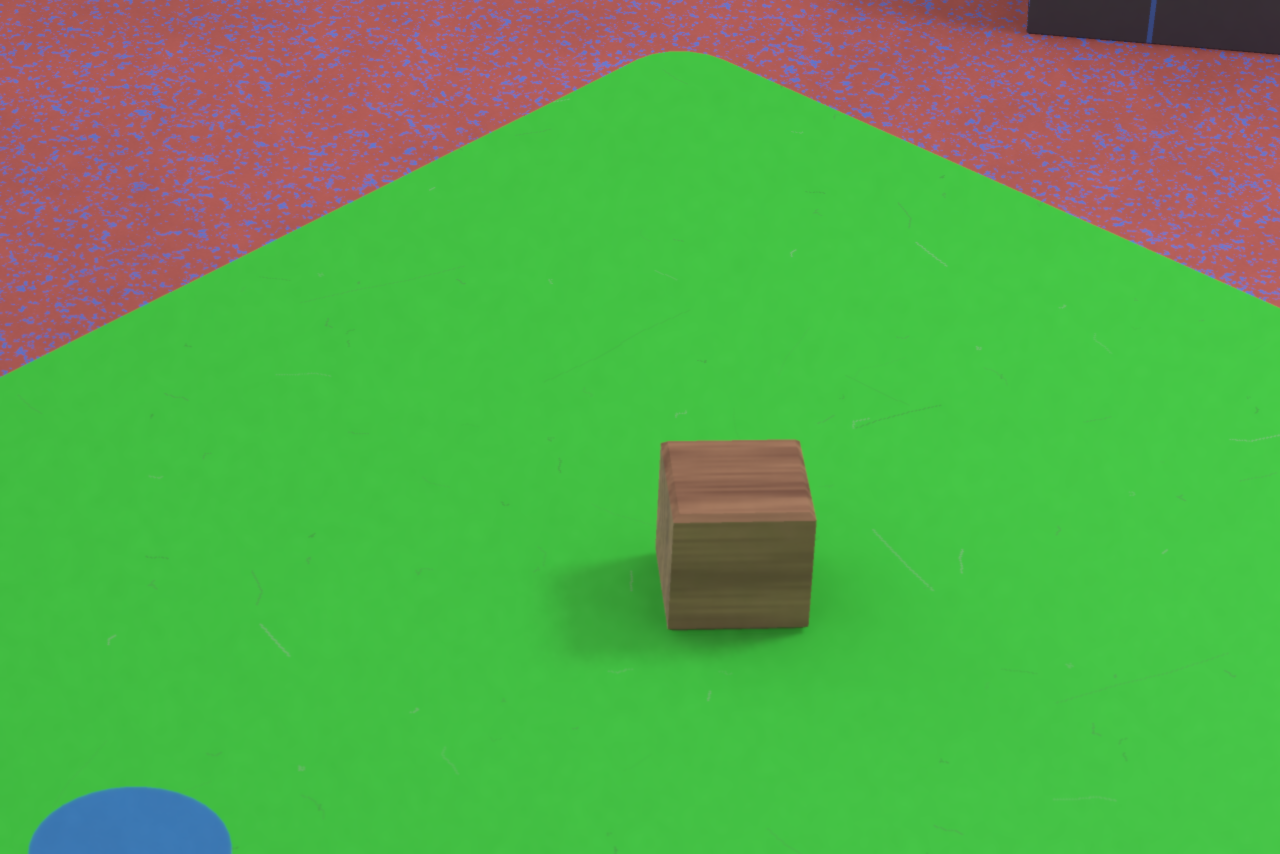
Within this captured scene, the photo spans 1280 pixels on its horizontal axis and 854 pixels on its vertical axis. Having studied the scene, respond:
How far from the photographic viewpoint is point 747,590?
2.944 ft

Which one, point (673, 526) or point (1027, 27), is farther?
point (1027, 27)

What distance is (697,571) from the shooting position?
89.3 cm

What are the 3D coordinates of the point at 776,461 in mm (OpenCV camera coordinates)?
(31, 8, 905)

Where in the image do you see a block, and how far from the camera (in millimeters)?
[735, 534], 888 millimeters

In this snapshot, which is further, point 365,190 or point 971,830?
point 365,190

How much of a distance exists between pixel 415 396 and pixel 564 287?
65 millimetres

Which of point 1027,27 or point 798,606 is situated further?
point 1027,27

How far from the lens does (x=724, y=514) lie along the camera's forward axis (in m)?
0.887

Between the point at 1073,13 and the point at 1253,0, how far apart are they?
0.170ft

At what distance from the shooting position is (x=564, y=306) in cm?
101.9

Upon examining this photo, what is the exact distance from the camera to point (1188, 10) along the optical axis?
45.16 inches

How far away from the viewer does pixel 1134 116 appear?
111.8 centimetres

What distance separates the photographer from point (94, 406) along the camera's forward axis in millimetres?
972

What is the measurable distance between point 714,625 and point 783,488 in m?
0.035

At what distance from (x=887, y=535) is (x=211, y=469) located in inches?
6.39

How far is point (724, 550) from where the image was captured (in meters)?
0.891

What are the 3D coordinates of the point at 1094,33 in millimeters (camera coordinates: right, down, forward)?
(132, -114, 1154)
